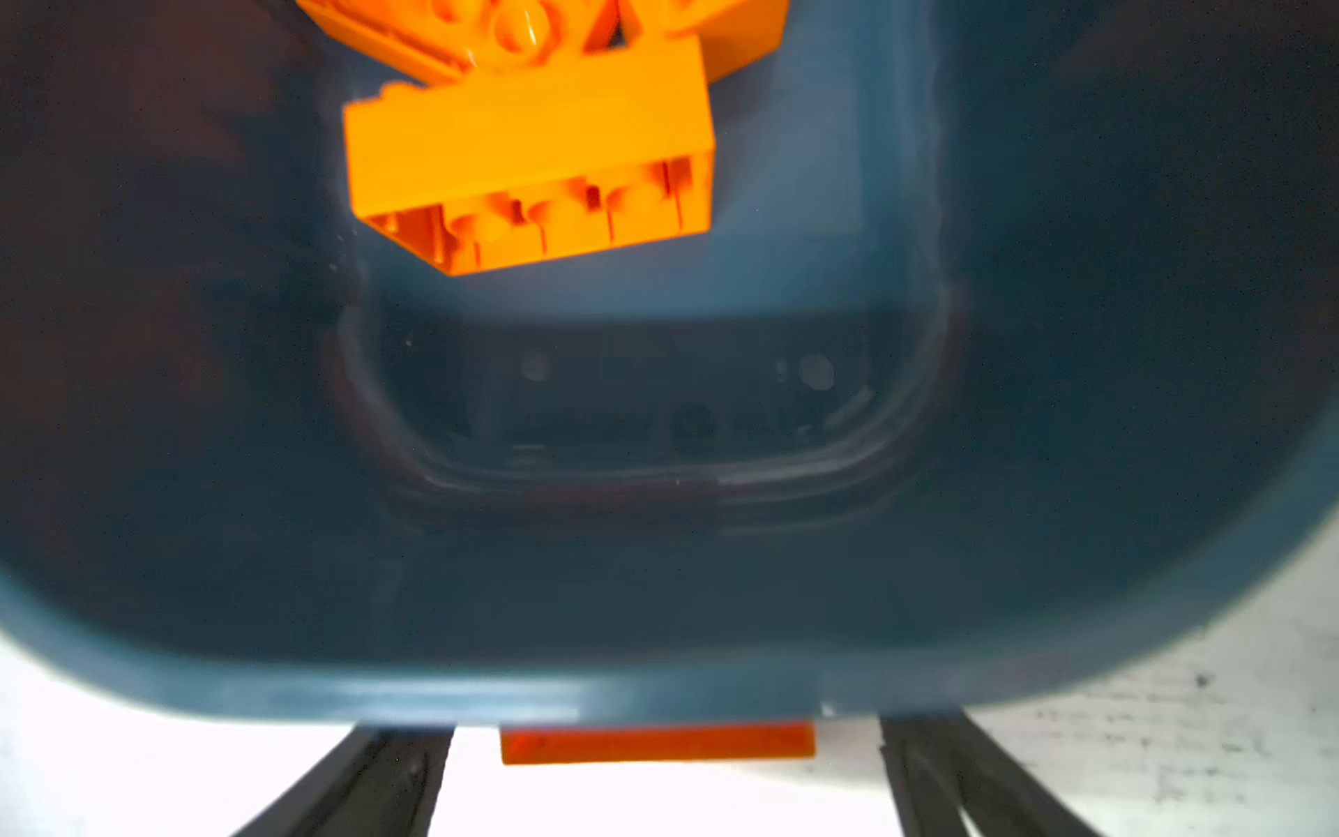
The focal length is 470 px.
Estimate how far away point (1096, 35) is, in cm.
6.9
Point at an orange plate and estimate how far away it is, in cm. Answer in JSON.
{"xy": [778, 739], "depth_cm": 9.4}
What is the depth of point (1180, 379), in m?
0.054
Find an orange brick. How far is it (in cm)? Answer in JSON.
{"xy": [555, 161], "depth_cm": 8.0}
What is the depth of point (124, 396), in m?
0.068
